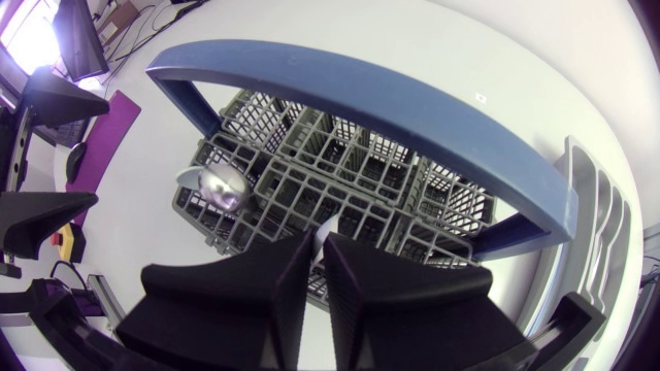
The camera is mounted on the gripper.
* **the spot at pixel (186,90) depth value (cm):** 12
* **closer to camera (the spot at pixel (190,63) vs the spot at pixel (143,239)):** spot at pixel (190,63)
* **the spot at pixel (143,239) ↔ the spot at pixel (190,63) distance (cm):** 34
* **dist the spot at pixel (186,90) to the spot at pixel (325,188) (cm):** 11
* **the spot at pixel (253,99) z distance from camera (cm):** 18
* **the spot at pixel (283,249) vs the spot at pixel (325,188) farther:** spot at pixel (325,188)
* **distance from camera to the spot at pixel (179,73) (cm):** 8
